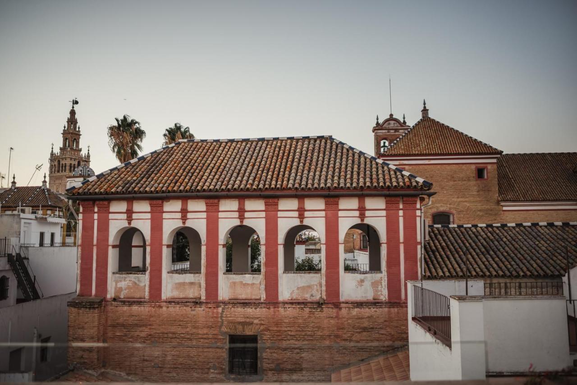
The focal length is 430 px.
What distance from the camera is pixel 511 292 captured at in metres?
12.9

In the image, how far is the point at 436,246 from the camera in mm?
14617

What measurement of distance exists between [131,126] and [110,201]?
15.1m

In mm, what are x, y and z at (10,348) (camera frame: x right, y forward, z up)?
(-9602, 14750, -5381)

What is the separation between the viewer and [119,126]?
27766mm

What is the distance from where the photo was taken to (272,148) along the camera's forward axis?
16.8 meters

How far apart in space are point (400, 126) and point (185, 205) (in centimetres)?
2241

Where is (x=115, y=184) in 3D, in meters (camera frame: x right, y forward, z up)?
(-5.92, 14.57, 0.28)

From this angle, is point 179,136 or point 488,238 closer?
point 488,238

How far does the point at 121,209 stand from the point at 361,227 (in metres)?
9.57

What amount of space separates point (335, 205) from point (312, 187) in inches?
36.7

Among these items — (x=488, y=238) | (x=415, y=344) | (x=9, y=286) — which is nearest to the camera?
(x=415, y=344)

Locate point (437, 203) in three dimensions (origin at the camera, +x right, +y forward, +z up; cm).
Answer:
(912, 2605, -67)

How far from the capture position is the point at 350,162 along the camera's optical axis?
1501 centimetres

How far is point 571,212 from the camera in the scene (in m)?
26.3

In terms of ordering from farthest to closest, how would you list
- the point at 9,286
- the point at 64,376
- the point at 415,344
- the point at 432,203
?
the point at 432,203 → the point at 9,286 → the point at 64,376 → the point at 415,344

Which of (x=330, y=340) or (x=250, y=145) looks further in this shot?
(x=250, y=145)

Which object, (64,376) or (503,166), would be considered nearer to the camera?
(64,376)

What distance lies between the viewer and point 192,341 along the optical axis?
13531 mm

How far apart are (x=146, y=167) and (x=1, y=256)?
29.9ft

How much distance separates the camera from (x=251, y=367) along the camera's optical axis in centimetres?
1351

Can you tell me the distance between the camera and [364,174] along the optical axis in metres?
14.1

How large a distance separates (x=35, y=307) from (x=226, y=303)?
9219 mm
